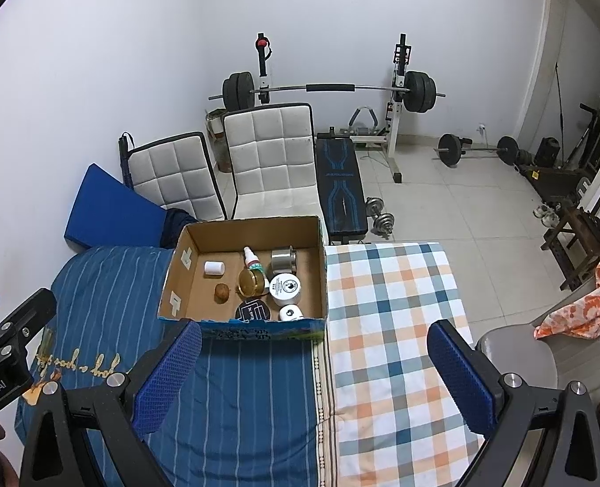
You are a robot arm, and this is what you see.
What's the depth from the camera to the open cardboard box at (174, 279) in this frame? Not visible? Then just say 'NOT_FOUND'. The depth of the open cardboard box at (174, 279) is 54.8 cm.
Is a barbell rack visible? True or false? True.
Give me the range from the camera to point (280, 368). Point (280, 368) sits 49.5 cm from the camera.
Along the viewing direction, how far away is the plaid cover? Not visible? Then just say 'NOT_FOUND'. From where the picture was taken, the plaid cover is about 51.0 cm away.
